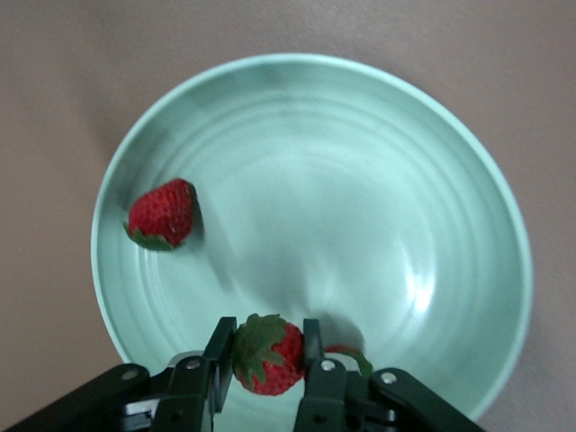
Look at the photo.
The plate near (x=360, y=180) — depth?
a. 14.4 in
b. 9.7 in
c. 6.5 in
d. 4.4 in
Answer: c
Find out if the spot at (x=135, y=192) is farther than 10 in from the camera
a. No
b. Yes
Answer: a
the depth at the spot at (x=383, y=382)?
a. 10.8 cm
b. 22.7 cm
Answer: a
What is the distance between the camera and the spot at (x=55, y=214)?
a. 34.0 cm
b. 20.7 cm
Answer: b
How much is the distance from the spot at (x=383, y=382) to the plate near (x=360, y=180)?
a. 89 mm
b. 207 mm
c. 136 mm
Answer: a
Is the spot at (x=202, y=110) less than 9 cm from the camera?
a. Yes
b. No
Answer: b
